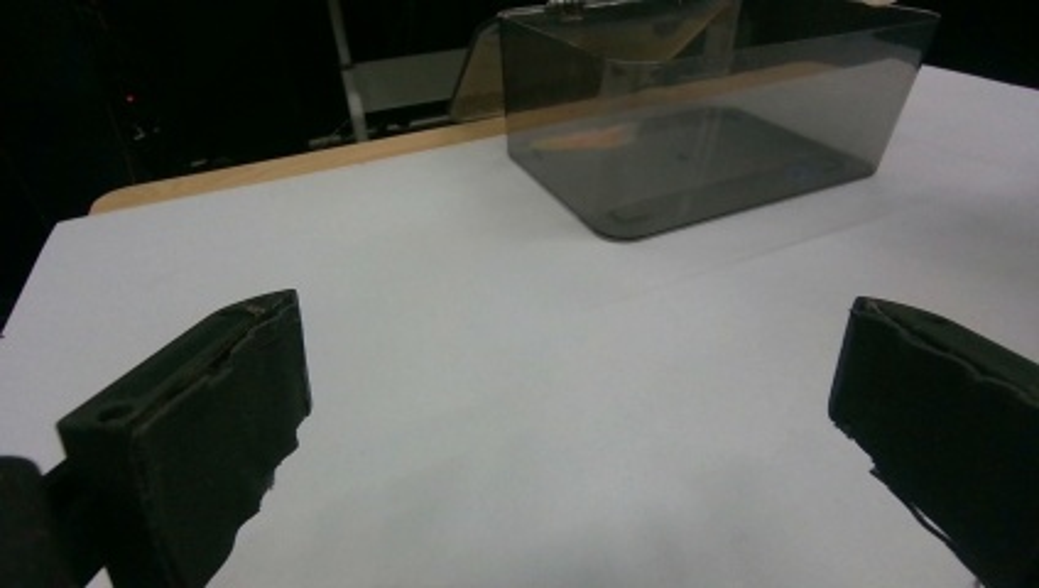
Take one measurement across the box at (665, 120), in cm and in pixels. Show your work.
True span ≈ 25.3 cm
Edges: (508, 120), (895, 120)
Apparent span = 895 − 508 = 387 px
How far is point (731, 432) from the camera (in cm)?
20.0
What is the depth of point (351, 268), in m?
0.298
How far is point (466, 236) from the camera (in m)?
0.321
